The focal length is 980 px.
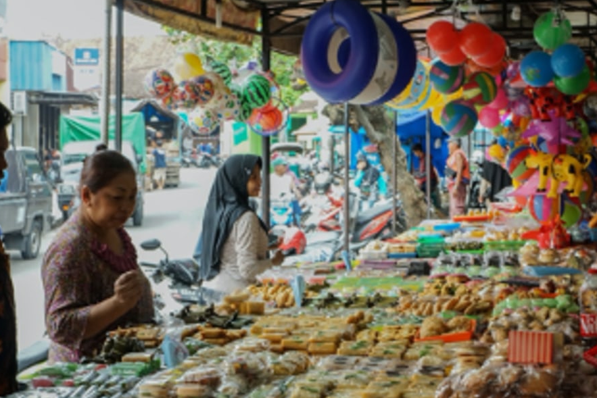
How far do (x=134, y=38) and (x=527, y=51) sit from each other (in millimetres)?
34450

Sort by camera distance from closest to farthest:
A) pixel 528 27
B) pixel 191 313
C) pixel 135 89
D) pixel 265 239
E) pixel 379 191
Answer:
pixel 191 313 → pixel 265 239 → pixel 528 27 → pixel 379 191 → pixel 135 89

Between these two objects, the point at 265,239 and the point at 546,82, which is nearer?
the point at 265,239

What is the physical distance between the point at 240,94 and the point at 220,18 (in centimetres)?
92

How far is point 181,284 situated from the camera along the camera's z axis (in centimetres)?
884

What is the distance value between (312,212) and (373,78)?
42.6 ft

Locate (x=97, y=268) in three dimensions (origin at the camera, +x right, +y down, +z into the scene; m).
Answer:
(-0.79, 0.27, 3.88)

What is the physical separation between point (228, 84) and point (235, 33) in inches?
36.6

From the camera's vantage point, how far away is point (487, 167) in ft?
60.8

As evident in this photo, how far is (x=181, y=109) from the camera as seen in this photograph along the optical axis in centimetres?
948

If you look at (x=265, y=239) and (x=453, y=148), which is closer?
(x=265, y=239)

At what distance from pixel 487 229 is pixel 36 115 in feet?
84.3

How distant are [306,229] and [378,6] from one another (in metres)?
7.96

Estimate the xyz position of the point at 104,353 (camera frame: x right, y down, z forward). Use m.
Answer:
(-0.75, 0.60, 3.81)

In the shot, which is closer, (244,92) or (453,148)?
(244,92)

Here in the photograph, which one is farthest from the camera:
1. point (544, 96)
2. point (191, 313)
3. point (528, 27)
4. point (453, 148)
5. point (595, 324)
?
point (453, 148)

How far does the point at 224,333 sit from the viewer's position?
14.0 feet

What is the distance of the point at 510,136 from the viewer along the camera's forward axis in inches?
475

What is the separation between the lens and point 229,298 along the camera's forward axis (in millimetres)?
5244

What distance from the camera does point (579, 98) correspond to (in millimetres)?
10070

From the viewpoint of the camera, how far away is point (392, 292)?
223 inches

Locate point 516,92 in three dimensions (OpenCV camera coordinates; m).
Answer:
(2.35, -1.15, 10.58)

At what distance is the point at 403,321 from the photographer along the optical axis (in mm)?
4641
